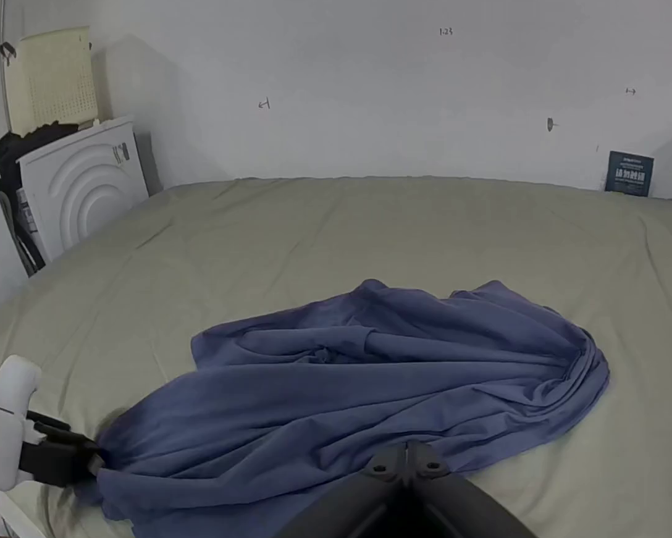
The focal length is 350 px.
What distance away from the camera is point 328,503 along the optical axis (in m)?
0.072

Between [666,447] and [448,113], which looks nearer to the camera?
[666,447]

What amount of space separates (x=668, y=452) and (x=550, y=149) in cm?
102.1

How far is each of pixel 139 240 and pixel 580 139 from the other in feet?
4.345

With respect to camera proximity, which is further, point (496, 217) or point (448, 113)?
point (448, 113)

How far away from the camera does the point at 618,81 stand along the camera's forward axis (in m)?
0.755

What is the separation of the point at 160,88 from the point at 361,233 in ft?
4.146

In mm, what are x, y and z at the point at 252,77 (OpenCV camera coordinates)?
(-330, -699, 1168)

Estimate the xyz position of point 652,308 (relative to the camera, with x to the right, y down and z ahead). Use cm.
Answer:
(44.3, 4.8, 35.3)

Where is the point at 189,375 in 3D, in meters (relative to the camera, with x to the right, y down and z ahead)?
(-0.160, 0.109, 0.349)

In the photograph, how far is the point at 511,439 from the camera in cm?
25.4

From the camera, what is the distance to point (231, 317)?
48.4cm

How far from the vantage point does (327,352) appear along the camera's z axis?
1.185 ft

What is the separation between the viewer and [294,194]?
0.965m

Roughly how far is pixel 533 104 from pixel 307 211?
0.774 meters

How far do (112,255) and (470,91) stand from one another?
1111mm

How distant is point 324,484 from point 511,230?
22.30 inches

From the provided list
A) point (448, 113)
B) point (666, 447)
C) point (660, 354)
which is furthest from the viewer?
point (448, 113)

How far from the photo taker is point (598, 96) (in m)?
0.805

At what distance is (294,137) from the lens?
4.025ft

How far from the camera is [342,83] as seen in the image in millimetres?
1082

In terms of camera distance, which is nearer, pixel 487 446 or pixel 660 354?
pixel 487 446

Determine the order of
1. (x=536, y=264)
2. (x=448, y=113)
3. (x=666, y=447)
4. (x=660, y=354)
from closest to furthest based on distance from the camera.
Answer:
1. (x=666, y=447)
2. (x=660, y=354)
3. (x=536, y=264)
4. (x=448, y=113)
